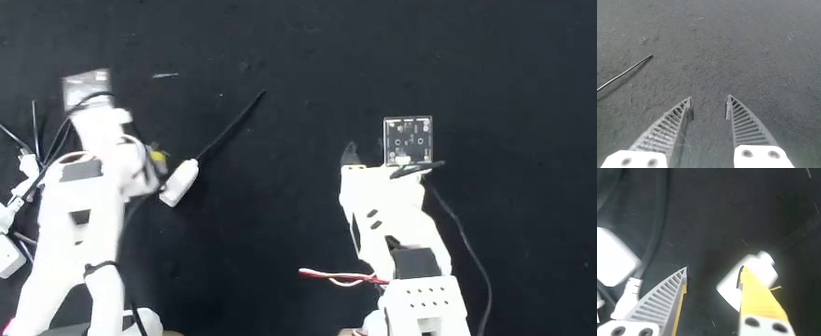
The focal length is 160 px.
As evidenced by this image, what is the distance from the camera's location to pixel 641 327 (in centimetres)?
6.9

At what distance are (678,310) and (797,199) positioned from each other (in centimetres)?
15.4

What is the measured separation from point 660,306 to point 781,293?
0.421 ft

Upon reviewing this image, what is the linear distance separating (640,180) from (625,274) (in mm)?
90

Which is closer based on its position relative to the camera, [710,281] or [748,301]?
[748,301]

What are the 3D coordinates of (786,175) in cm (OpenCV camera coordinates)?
(8.1, -7.4, 15.9)

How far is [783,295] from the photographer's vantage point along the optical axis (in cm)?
16.3

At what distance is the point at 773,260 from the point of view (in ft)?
0.526

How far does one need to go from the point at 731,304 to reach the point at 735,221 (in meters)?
0.083

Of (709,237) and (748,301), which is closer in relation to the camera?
(748,301)

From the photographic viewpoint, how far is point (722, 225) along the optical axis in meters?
0.157

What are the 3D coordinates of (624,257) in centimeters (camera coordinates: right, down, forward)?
(-7.6, 0.8, 15.1)

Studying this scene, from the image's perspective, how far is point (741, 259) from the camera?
0.523 ft

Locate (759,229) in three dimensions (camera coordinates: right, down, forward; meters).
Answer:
(0.055, -0.020, 0.159)

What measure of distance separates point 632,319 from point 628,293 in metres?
0.080

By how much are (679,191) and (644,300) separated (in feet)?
0.350

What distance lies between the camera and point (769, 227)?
159 mm

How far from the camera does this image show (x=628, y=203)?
152 mm

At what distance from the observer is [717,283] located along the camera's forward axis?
0.159 meters

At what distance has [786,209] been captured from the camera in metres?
0.160
